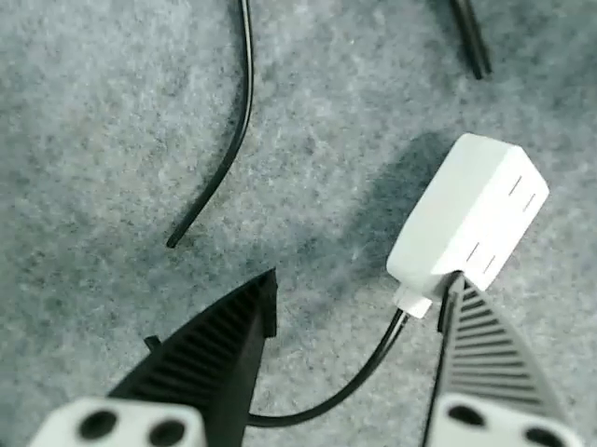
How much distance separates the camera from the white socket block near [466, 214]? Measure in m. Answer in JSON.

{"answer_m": 0.121}

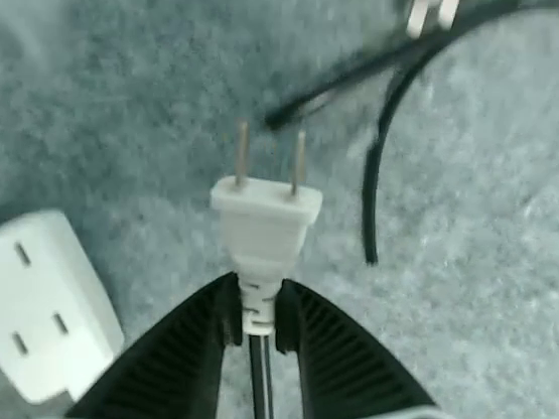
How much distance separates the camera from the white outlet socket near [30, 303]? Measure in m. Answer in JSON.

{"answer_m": 0.130}

